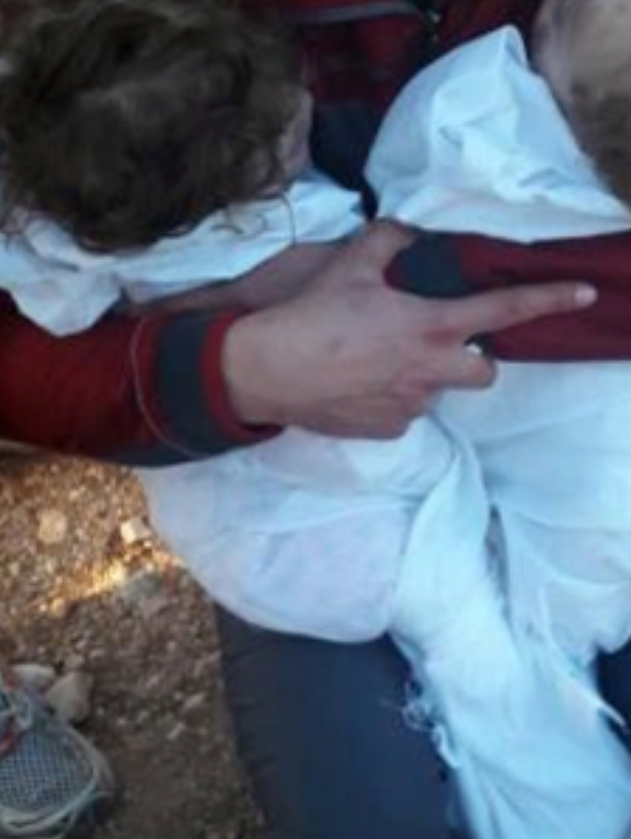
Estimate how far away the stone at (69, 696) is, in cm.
253.1
